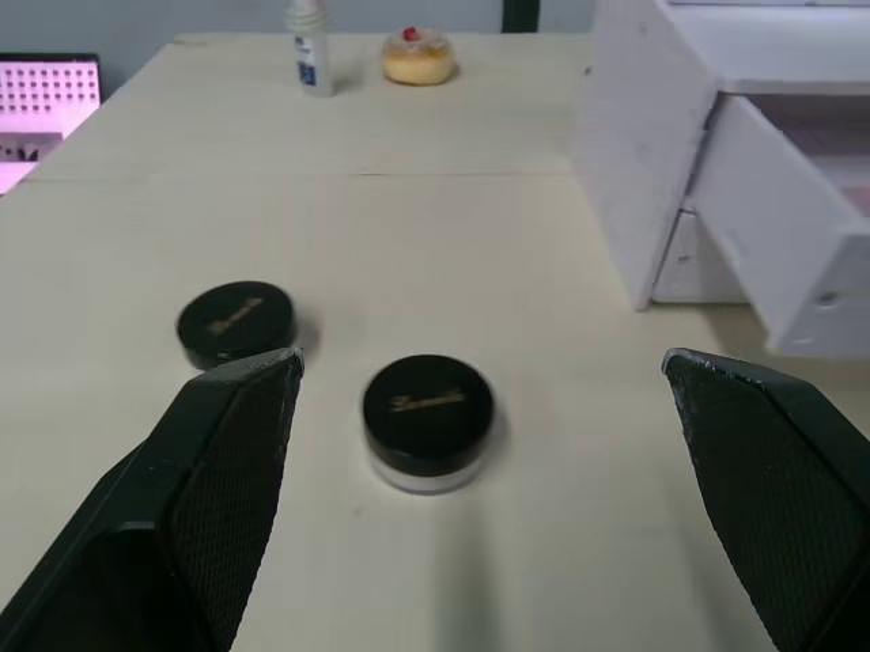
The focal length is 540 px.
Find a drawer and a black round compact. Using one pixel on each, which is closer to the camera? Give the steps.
Drawer: pixel (780, 189), depth: about 19.0 cm
Black round compact: pixel (239, 319), depth: about 26.8 cm
Comparison: 19.0 < 26.8
Answer: drawer
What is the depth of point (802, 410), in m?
0.070
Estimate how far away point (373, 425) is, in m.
0.215
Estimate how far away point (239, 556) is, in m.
0.071
